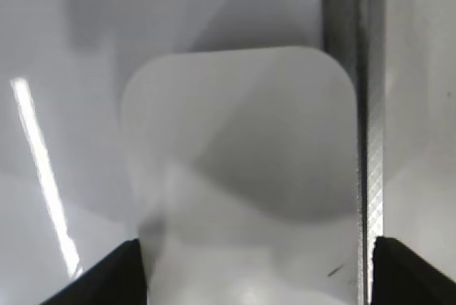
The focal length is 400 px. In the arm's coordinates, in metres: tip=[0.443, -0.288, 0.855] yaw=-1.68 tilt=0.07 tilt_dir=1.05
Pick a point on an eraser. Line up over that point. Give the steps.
Eraser: pixel (244, 204)
Spot straight below the gripper: (257, 264)
Offset right in the image ≈ -0.003 m
Offset up in the image ≈ 0.024 m
Image right, in the arm's axes = (cos(yaw), sin(yaw)) = (cos(-1.68), sin(-1.68)) = (-0.109, -0.994)
Image up, in the arm's axes = (-sin(yaw), cos(yaw)) = (0.994, -0.109)
Move = offset right × image right + offset up × image up = -0.003 × (-0.109, -0.994) + 0.024 × (0.994, -0.109) = (0.024, 0.000) m
New position = tip + move = (0.443, -0.288) + (0.024, 0.000) = (0.467, -0.288) m
Distance to move = √(0.024² + 0.000²) = 0.024 m
Already lined up (within 0.02 m)? 0.024 ≥ 0.02, so no
